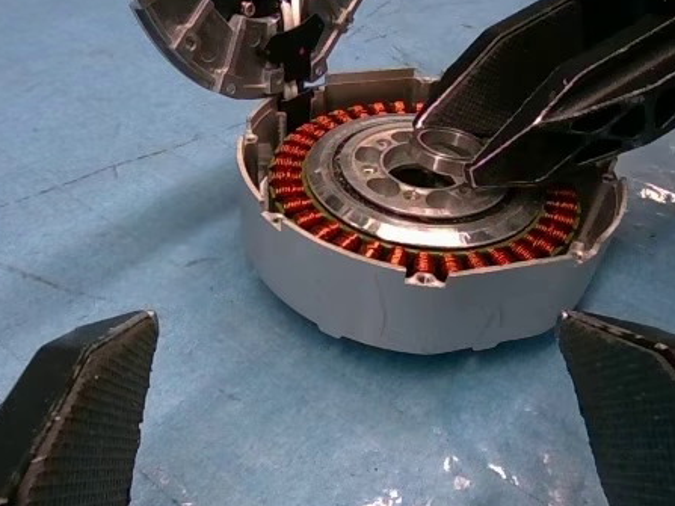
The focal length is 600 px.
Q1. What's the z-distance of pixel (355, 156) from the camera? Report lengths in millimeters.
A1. approx. 149 millimeters

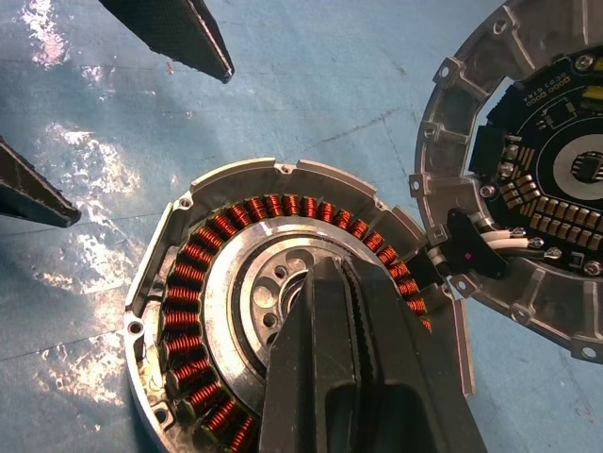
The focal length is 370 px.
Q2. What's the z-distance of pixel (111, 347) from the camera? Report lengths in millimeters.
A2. approx. 109 millimeters

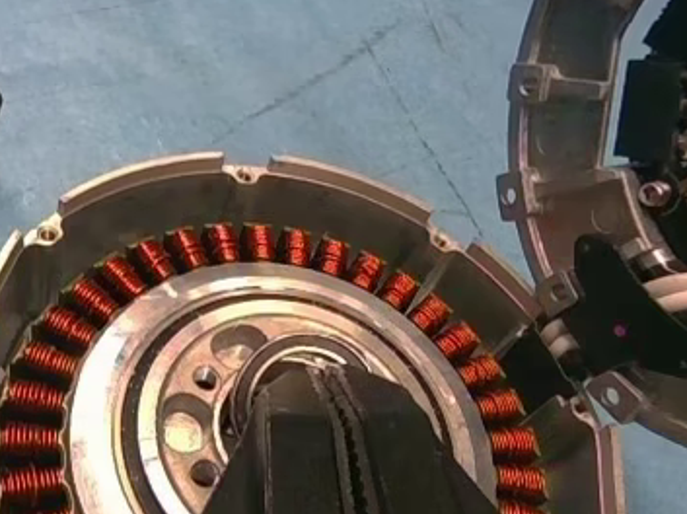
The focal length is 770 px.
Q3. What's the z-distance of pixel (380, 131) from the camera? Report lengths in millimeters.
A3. approx. 202 millimeters

